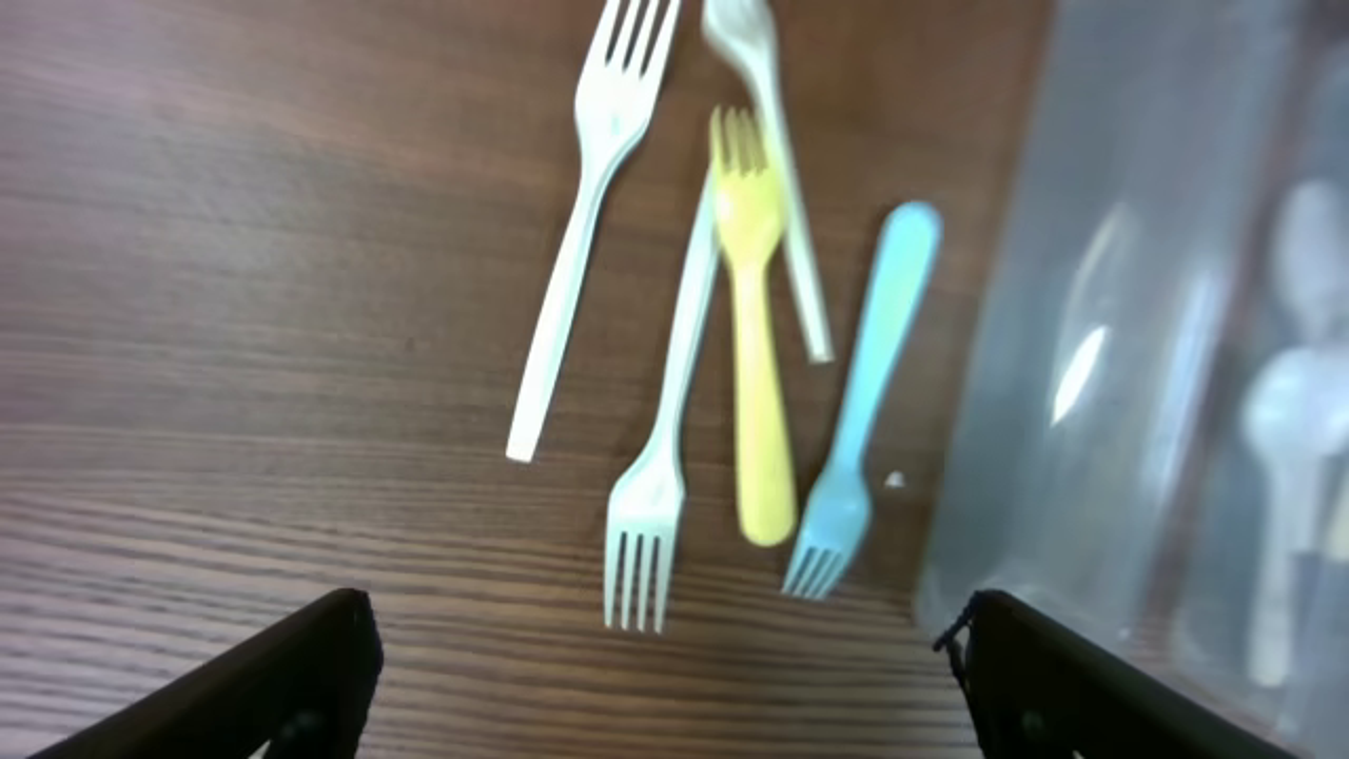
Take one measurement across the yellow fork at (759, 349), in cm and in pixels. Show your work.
Physical size ≈ 16.2 cm
Endpoints: (742, 113), (773, 542)
Apparent size = √((773 - 742)² + (542 - 113)²) = 430 px
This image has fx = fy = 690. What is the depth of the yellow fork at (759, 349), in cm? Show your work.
Depth = focal length · physical size / apparent size = 690 · 16.2 / 430 = 26.0 cm
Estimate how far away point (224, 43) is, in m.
0.218
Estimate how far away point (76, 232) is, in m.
0.214
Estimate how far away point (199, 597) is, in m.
0.228
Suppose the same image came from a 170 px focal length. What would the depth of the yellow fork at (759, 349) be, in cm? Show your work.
Depth = focal length · physical size / apparent size = 170 · 16.2 / 430 = 6.4 cm
